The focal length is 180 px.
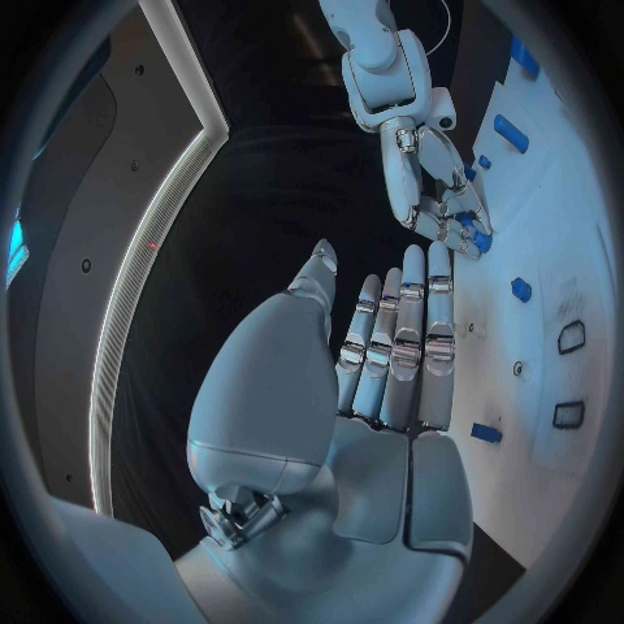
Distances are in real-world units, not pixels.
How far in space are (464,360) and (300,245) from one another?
2.280 feet

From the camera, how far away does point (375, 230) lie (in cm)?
68.8

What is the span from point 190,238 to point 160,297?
1.228 ft

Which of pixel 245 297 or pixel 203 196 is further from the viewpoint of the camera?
pixel 203 196

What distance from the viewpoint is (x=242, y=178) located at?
0.975 meters

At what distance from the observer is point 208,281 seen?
828 millimetres

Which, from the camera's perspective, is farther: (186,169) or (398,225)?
(186,169)

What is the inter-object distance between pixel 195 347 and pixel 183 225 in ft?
2.575

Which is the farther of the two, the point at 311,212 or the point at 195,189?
the point at 195,189

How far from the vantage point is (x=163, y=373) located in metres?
0.766

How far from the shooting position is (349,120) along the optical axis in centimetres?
88.5

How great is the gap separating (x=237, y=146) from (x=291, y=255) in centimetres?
111.0

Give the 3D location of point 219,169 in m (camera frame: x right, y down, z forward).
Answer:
(-0.749, -0.893, 1.091)

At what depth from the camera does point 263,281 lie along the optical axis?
0.751m

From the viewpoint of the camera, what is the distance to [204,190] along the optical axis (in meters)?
1.062

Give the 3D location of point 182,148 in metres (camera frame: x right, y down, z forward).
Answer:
(-1.091, -1.079, 0.967)

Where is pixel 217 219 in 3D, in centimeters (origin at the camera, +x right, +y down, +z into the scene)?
(-59.6, -45.7, 93.2)

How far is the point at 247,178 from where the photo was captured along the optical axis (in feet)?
3.150

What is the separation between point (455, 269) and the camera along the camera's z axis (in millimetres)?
244

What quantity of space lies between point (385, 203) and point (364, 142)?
0.411m

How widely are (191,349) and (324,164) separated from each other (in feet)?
3.450
